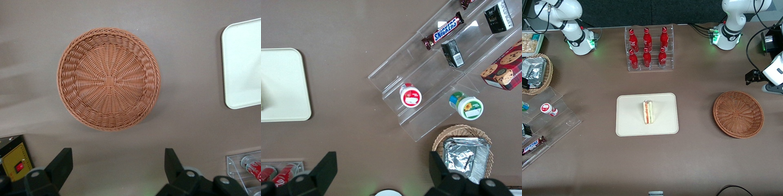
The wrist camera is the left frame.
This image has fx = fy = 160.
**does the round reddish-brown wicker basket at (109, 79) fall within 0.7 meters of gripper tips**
Yes.

